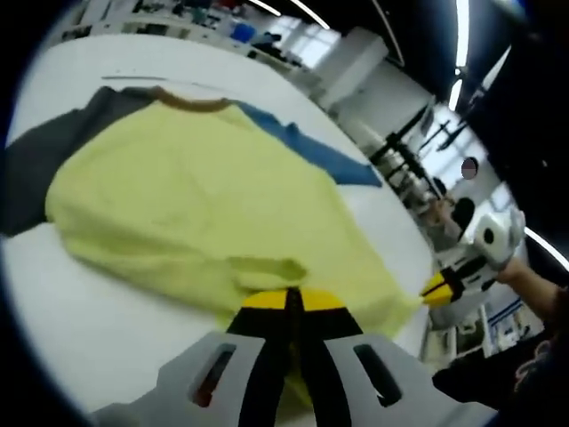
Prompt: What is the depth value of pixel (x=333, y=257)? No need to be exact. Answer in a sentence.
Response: Pixel (x=333, y=257) is at a depth of 184 mm.

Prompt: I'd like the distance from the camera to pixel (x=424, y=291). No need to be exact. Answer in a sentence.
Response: Along the camera's viewing axis, pixel (x=424, y=291) is 197 mm out.

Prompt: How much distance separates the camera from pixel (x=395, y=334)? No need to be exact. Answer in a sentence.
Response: In this image, the depth of pixel (x=395, y=334) is roughly 164 mm.

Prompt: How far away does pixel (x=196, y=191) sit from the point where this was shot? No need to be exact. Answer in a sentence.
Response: Measured from the camera, pixel (x=196, y=191) is 132 mm away.

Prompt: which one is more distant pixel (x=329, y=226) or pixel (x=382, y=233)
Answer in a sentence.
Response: In this photo, of pixel (x=329, y=226) and pixel (x=382, y=233), the more distant one is pixel (x=382, y=233).

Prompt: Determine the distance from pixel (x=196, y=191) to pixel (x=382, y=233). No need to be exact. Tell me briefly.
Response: Straight-line distance, pixel (x=196, y=191) to pixel (x=382, y=233): 297 mm.

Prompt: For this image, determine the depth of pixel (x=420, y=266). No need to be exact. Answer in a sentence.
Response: The z-distance from the camera to pixel (x=420, y=266) is 344 mm.

